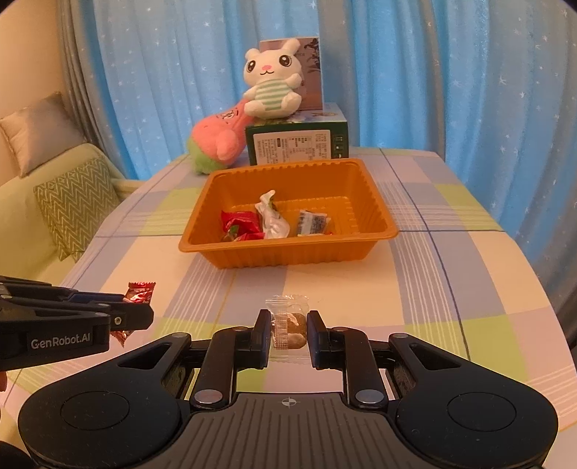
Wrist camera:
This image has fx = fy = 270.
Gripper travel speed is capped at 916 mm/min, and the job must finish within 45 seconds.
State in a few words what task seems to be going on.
putting small packets into a bin
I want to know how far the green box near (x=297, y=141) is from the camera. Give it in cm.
52.6
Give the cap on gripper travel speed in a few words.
916 mm/min
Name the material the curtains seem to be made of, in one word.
fabric
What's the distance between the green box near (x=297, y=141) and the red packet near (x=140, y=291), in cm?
42.8
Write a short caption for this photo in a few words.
Robot grippers sorting packets at a table
